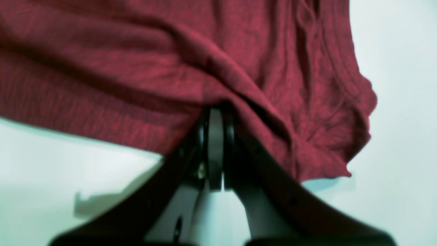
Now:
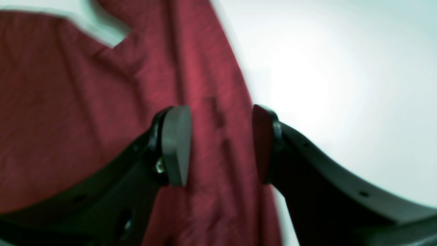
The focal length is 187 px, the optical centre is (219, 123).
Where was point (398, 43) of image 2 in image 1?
out of view
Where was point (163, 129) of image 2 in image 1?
on the gripper
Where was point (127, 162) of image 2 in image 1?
on the gripper
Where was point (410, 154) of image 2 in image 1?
out of view
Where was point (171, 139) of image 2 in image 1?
moved
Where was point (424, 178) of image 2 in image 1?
out of view
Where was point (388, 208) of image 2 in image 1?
on the gripper
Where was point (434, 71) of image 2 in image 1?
out of view
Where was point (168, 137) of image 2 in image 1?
moved
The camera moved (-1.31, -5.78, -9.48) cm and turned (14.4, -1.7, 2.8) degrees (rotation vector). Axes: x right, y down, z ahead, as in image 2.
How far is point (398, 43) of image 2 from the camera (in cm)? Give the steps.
In image 1: out of view, so can't triangulate
Depth: about 19.8 cm
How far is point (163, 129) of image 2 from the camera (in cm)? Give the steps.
In image 1: it moves with the camera, so can't triangulate
Depth: about 8.1 cm
